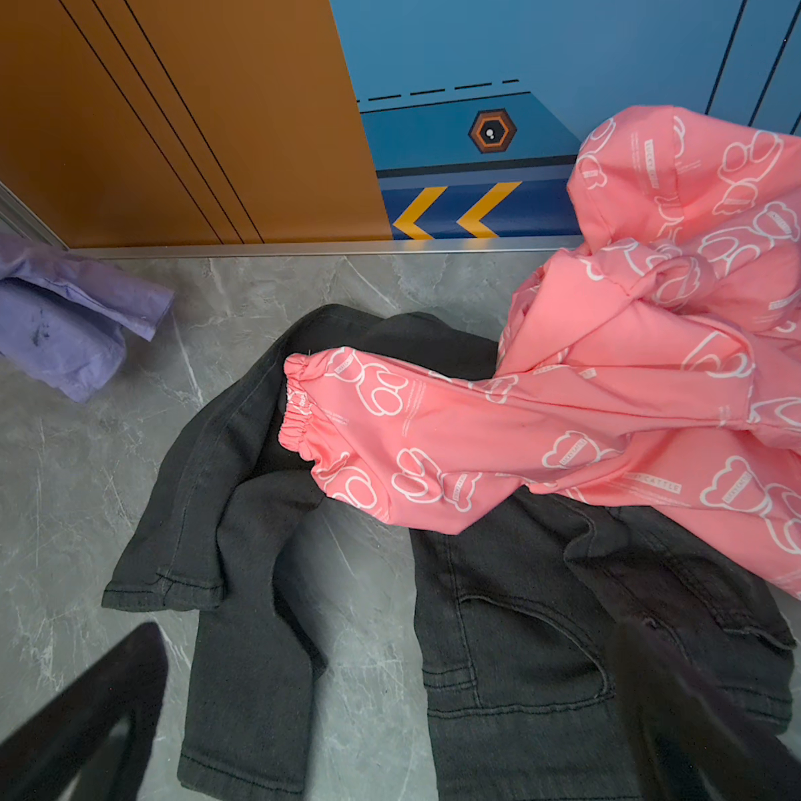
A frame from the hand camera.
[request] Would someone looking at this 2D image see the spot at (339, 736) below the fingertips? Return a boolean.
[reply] true
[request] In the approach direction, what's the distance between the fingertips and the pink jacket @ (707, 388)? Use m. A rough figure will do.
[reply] roughly 0.15 metres
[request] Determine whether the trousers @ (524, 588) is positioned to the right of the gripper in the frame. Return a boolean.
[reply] true
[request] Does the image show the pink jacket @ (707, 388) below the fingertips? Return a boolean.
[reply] false
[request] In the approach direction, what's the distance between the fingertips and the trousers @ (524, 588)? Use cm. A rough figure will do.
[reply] roughly 17 centimetres
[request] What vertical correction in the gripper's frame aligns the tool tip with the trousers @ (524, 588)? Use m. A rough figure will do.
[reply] 0.18 metres down
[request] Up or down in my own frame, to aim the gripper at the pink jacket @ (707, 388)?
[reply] down
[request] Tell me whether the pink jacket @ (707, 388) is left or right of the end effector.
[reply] right
